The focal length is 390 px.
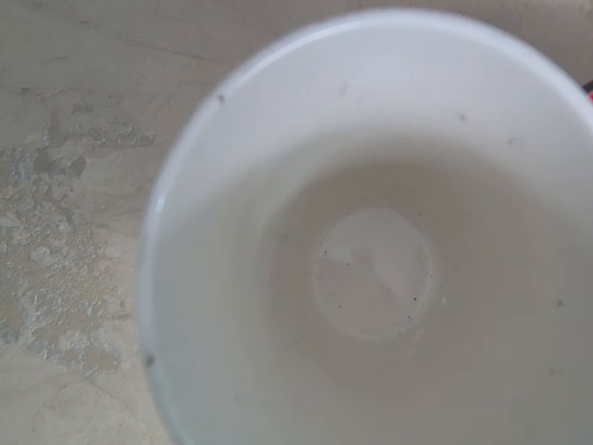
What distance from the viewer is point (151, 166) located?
219 mm

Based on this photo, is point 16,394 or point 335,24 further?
point 16,394

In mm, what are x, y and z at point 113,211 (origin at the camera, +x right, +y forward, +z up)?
(-88, 219, 4)

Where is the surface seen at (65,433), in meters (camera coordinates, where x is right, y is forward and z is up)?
(-0.108, 0.210, -0.097)

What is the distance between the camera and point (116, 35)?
230 mm

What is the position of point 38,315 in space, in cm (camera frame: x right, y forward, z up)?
(-12.3, 21.9, -4.4)

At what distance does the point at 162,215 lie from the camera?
65 millimetres

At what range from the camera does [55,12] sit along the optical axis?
237mm

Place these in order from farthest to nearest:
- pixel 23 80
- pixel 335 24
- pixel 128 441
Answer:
pixel 23 80, pixel 128 441, pixel 335 24

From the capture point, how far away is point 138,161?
0.723 ft

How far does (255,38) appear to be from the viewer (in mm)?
219

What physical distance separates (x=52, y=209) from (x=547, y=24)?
276 millimetres

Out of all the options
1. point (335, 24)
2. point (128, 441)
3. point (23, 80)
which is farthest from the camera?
point (23, 80)

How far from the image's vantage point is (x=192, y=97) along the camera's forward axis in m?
0.220

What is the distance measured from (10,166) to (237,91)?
8.36 inches

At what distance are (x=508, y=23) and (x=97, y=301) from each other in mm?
255

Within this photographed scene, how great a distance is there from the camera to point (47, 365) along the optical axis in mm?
215

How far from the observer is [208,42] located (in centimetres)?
22.2

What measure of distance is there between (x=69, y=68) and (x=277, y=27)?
0.109 m

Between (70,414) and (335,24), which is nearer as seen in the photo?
(335,24)

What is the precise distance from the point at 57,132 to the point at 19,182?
3.0cm

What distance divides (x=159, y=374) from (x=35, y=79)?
22.2cm

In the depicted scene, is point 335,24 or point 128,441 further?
point 128,441
